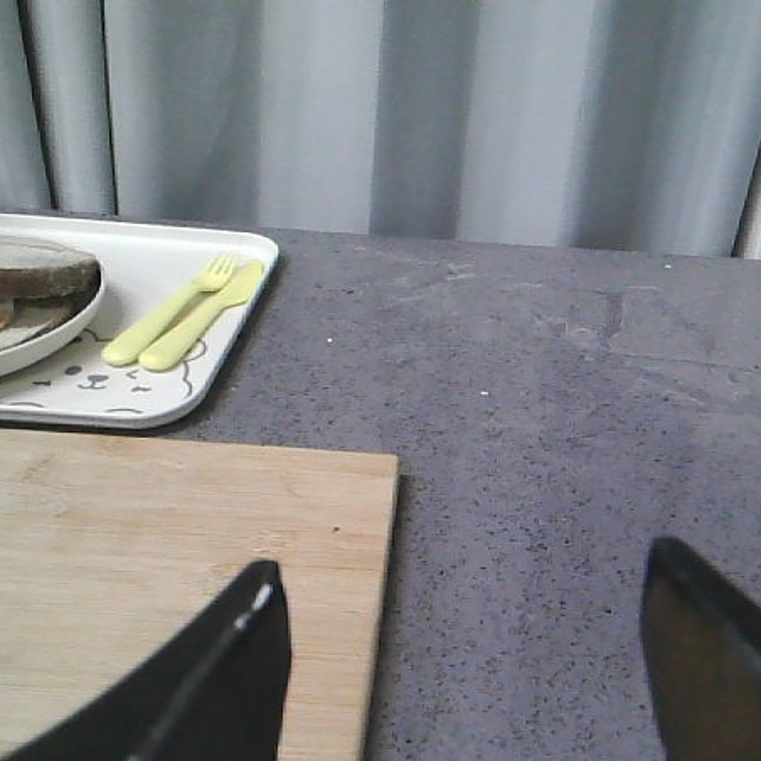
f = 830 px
Estimate the straight-line distance from the gripper tips to the white tray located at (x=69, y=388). Round it. Say it as you would aloud.
Answer:
forty-four centimetres
